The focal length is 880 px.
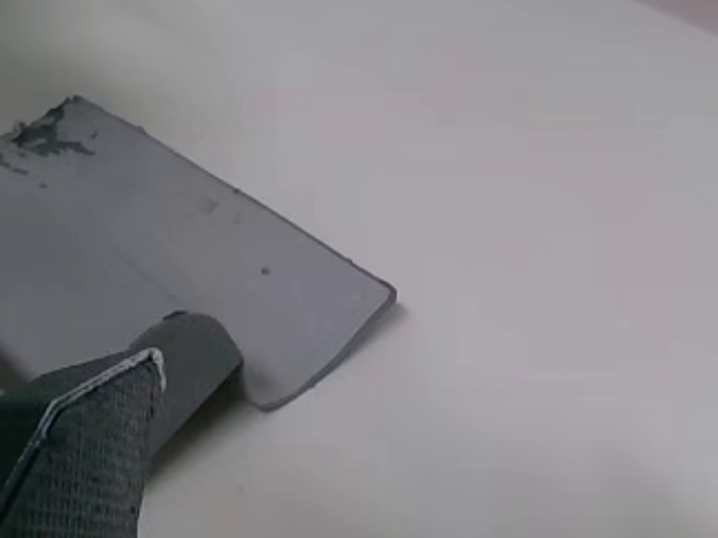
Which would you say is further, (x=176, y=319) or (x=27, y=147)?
(x=27, y=147)

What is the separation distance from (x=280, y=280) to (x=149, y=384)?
15.3 centimetres

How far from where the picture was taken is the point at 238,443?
0.671 feet

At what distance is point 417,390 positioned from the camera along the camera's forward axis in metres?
0.22

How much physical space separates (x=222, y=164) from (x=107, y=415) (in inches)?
8.71

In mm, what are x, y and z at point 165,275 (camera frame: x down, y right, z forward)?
(2, -54, 249)

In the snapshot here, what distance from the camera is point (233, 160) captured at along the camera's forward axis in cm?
30.2

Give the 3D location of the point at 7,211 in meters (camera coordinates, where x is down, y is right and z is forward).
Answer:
(-0.017, -0.103, 0.259)

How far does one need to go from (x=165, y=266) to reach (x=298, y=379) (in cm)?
5.9

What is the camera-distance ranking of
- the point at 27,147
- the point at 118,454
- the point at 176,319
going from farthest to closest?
1. the point at 27,147
2. the point at 176,319
3. the point at 118,454

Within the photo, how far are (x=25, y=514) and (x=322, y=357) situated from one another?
16.0 centimetres

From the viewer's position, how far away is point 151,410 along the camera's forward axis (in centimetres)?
9.8

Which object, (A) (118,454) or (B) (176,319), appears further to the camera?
(B) (176,319)

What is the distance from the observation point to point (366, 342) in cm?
23.7

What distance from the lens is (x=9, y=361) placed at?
0.705ft

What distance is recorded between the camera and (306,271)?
0.26 m

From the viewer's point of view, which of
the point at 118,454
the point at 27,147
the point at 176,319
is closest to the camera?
the point at 118,454

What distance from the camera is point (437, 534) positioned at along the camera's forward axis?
18.6 centimetres

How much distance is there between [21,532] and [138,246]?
0.654 ft

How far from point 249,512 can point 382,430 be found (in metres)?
0.04

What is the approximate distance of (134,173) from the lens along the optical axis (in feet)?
0.94

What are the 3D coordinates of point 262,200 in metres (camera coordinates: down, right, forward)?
(-0.022, -0.031, 0.285)
